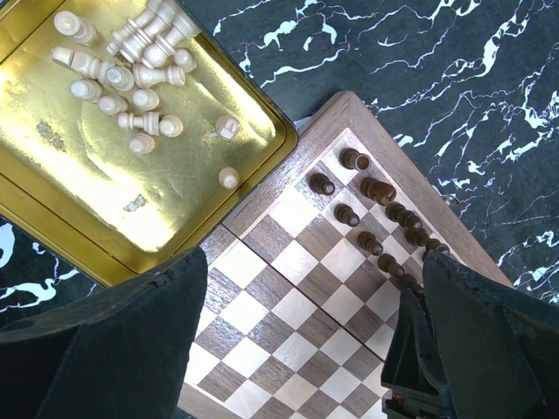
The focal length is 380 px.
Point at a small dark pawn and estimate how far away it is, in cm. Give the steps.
Location: (368, 243)
Opposite edges: (358, 235), (382, 251)
Apparent span = sqrt((382 - 358)**2 + (251 - 235)**2) = 29 px
Physical span ~ 2.4 cm
Distance = focal length * physical span / apparent span = 380 * 2.4 / 29 = 31.4 cm
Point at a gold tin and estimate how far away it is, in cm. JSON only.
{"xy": [118, 206], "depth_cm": 28.6}
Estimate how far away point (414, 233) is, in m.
0.328
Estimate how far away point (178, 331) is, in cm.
11.9
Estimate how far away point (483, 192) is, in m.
0.375
